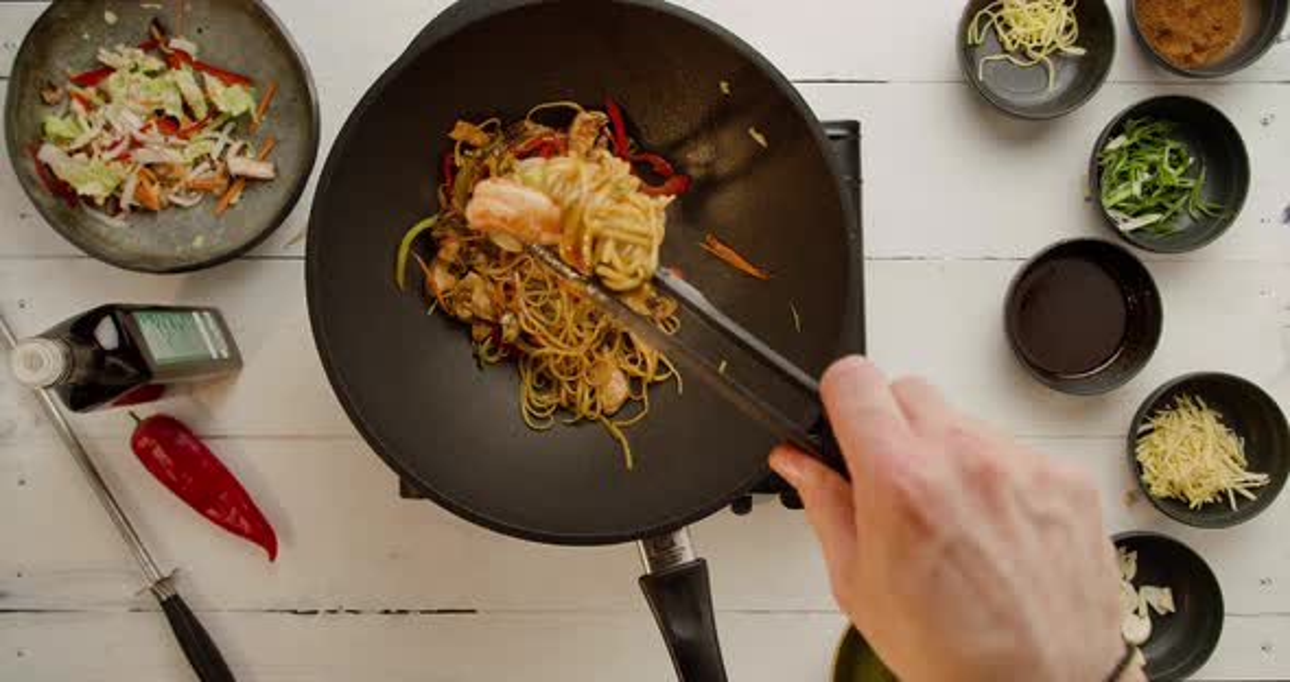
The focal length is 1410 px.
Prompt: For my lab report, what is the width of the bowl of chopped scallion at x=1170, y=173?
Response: 103 millimeters.

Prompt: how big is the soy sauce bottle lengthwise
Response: 127 millimeters.

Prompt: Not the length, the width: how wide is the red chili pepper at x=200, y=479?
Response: 35 millimeters.

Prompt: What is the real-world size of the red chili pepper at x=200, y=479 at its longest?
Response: 121 millimeters.

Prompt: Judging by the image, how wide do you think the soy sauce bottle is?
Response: 57 millimeters.

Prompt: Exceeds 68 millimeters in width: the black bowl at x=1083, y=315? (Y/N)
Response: Y.

